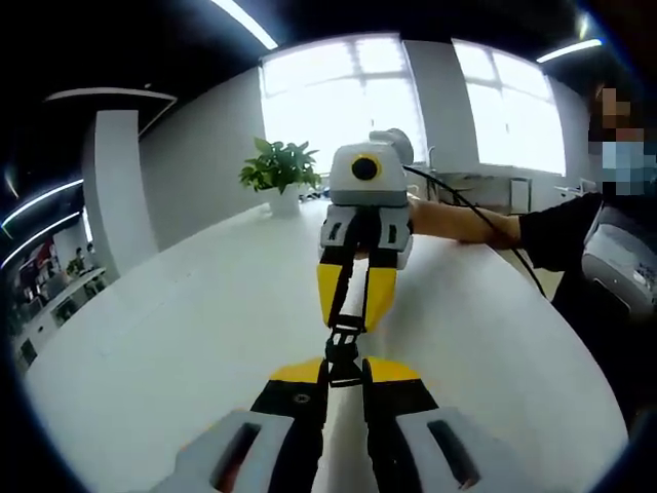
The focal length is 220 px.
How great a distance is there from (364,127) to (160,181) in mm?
3075

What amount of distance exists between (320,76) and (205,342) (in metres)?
2.597

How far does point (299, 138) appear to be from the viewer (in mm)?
2080

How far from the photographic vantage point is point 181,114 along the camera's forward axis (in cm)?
193.9

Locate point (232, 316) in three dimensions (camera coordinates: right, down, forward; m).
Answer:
(-0.136, 0.073, 0.248)

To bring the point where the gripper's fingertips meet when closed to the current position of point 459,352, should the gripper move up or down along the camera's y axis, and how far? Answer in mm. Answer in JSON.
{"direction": "down", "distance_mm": 26}

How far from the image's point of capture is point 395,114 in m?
1.886

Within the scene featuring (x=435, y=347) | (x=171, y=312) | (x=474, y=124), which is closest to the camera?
(x=435, y=347)

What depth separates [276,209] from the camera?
92.5 cm

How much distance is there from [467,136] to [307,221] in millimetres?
2173

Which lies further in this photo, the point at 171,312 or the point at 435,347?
the point at 171,312

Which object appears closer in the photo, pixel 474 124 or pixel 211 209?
pixel 474 124

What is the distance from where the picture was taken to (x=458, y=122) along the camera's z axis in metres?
1.719

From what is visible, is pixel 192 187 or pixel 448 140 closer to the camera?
pixel 448 140

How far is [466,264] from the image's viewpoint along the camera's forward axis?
10.90 inches

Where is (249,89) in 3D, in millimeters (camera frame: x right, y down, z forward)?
(-1029, -1968, 1789)

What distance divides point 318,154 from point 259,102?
38.57 inches

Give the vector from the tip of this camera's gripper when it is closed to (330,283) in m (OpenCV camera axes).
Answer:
(-0.004, -0.032, 0.042)

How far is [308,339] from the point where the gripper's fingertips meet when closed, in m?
0.083

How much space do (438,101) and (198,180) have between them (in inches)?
119.98

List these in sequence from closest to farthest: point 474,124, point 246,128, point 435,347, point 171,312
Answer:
1. point 435,347
2. point 171,312
3. point 474,124
4. point 246,128

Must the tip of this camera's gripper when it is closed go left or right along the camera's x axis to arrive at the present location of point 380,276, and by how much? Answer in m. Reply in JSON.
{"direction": "right", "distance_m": 0.034}

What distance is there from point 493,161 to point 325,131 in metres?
1.898

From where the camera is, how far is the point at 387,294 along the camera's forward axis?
152 millimetres

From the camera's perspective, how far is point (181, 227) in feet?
8.613

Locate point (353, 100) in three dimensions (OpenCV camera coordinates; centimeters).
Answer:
(15.8, -169.7, 185.8)

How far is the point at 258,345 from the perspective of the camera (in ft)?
0.642
